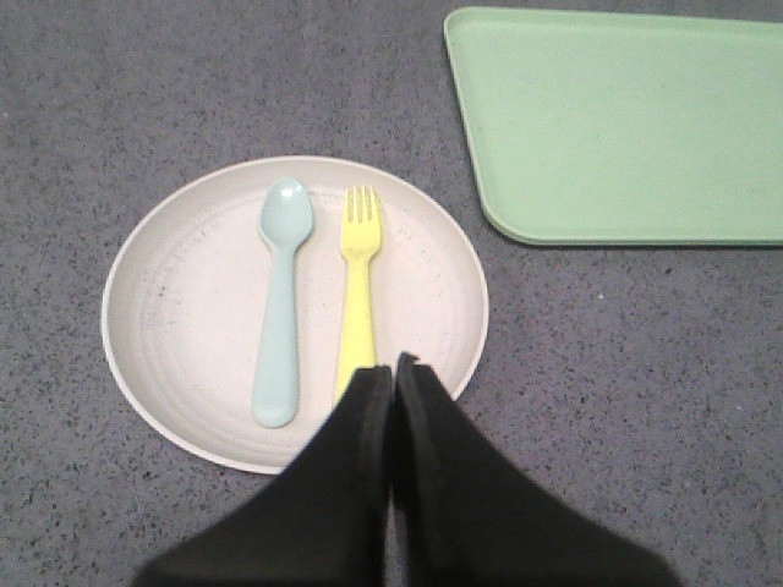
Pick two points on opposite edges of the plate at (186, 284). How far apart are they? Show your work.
Real size ≈ 19.6 cm
Opposite edges: (115, 377), (461, 231)
Size in pixels = √((461 − 115)² + (377 − 231)²) = 376 px
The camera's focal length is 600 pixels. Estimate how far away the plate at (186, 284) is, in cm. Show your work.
Depth = focal length × real size / size in pixels = 600 × 19.6 / 376 = 31.3 cm
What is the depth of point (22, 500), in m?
0.26
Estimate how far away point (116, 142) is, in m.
0.40
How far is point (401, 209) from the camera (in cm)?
37.4
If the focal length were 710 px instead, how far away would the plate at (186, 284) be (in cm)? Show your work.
Depth = focal length × real size / size in pixels = 710 × 19.6 / 376 = 37.0 cm
